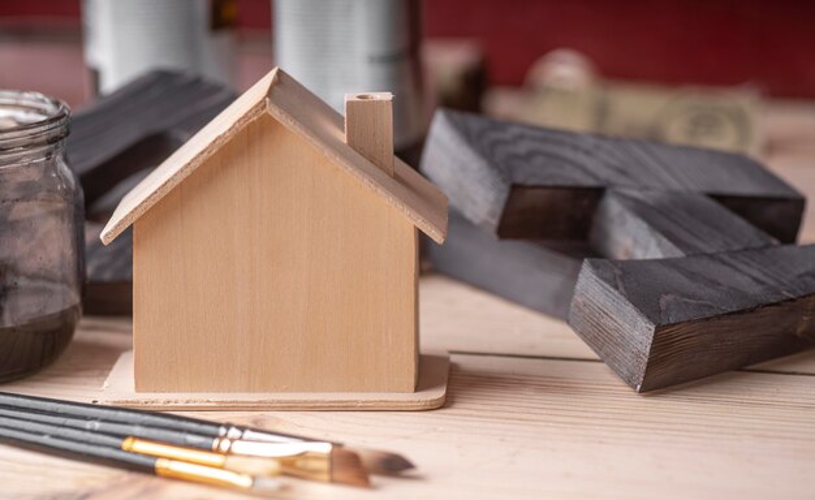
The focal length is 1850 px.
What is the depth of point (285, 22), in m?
0.816
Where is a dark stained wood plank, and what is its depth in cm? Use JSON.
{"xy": [586, 167], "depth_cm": 68.5}
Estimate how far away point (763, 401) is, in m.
0.615
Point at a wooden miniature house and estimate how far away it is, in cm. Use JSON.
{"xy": [279, 251], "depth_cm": 58.9}
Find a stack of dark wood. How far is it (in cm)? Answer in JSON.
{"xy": [126, 162], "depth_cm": 71.9}
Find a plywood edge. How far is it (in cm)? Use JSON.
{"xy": [281, 401], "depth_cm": 59.9}
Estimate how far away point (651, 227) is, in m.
0.659
